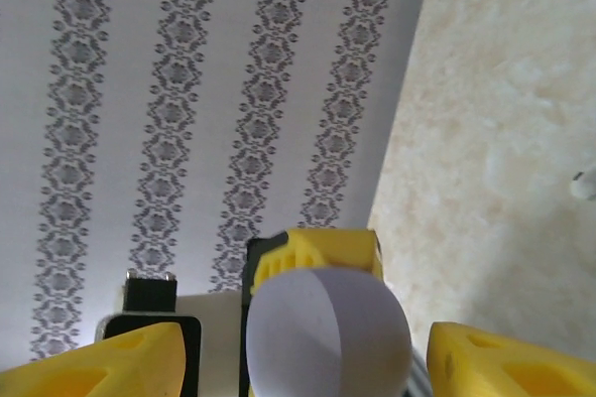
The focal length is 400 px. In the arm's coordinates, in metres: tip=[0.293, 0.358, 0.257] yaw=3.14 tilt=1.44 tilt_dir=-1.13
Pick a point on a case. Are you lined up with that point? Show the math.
Case: pixel (329, 355)
Spot straight below the gripper: (306, 342)
Gap right in the picture: about 0.007 m
Gap up in the picture: about -0.004 m
Picture right, in the arm's axes = (cos(yaw), sin(yaw)) = (cos(3.14), sin(3.14)) = (-1.000, 0.002)
Picture up, in the arm's axes = (-sin(yaw), cos(yaw)) = (-0.002, -1.000)
Move = gap right * picture right + gap up * picture up = 0.007 * (-1.000, 0.002) + (-0.004) * (-0.002, -1.000) = (-0.007, 0.004) m
Goal = tip + move = (0.293, 0.358) + (-0.007, 0.004) = (0.286, 0.362) m
Length of the move = sqrt((-0.007)^2 + 0.004^2) = 0.008 m
Lined up (within 0.02 m)? 0.008 < 0.02, so yes
